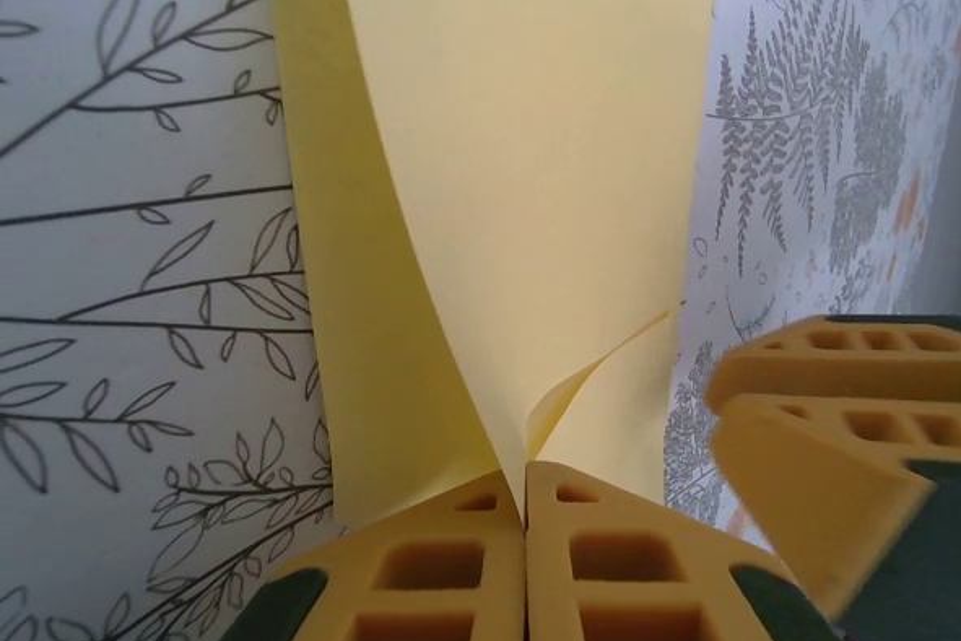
Operator: How far is the paper at (493, 194) from the fingertips, broken down into sideways, up-down and forward-back (mm)? Positive means right and up and forward.
Robot: [-5, 38, 23]
